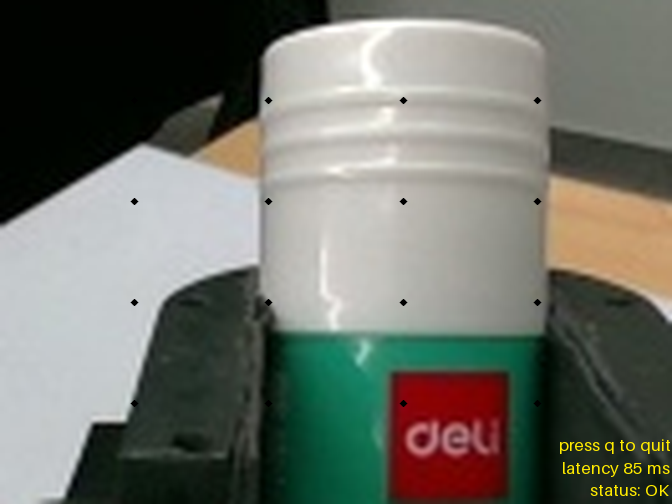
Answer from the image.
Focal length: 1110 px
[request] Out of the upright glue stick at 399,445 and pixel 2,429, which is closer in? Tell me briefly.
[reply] The upright glue stick at 399,445.
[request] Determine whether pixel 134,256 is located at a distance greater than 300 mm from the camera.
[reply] Yes.
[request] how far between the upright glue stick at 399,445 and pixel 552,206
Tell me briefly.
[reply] Looks like 473 mm.
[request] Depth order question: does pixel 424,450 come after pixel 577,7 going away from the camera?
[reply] No.
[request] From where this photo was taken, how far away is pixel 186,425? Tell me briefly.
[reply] Approximately 76 mm.
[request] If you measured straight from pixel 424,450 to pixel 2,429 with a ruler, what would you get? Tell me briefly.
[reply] About 379 mm, straight-line.
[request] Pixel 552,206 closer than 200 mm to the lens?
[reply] No.
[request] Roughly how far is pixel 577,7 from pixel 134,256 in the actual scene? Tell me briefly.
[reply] Around 1175 mm.
